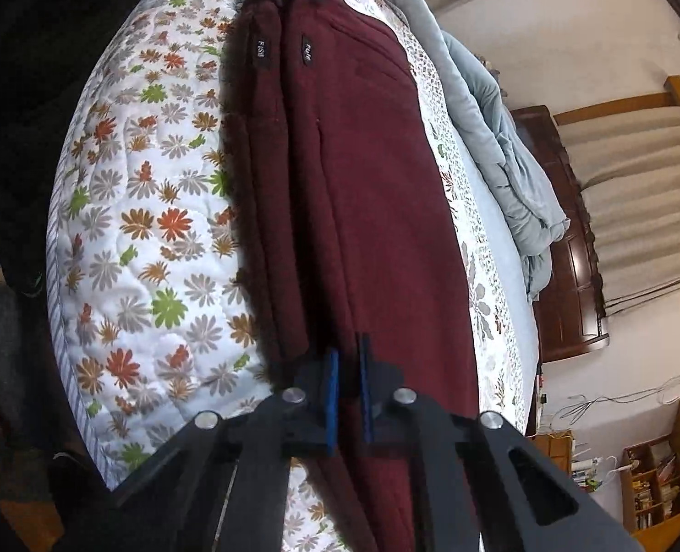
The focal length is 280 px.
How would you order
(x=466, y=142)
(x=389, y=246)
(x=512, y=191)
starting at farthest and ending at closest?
(x=512, y=191) → (x=466, y=142) → (x=389, y=246)

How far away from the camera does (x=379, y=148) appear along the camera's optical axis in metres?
0.17

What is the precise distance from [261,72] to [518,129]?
211.3 centimetres

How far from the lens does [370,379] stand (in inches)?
3.52

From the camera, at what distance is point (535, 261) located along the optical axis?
3.951 feet

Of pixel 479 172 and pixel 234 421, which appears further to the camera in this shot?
pixel 479 172

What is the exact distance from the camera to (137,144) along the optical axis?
83mm

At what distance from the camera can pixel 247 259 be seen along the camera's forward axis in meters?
0.11

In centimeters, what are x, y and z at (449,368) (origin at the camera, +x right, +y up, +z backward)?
(7.8, -6.7, -18.2)

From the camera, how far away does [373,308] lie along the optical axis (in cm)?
13.9

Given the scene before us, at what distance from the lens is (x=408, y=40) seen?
545mm

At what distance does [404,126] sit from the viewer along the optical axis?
199 mm

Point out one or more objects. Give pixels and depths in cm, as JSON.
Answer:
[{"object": "floral quilt", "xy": [152, 229], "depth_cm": 8.5}, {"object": "rumpled light blue blanket", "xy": [506, 156], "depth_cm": 88.7}, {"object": "dark wooden headboard", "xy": [569, 257], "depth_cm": 140.4}]

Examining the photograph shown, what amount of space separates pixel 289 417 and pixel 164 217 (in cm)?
8.2

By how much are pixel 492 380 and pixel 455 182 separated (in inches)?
16.23

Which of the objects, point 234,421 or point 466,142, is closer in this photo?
point 234,421

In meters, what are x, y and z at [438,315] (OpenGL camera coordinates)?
(0.067, -0.028, -0.184)
